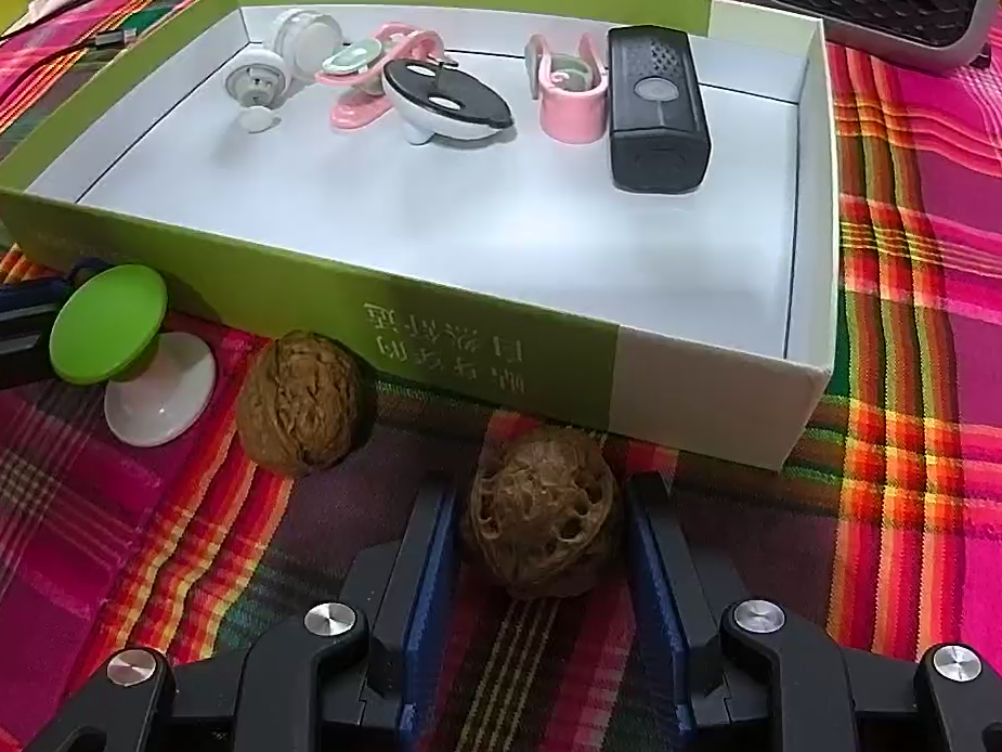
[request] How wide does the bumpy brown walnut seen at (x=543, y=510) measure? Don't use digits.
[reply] One inch
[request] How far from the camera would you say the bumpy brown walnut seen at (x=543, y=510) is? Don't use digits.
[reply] Four inches
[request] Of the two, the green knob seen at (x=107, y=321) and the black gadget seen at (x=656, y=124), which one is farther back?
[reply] The black gadget
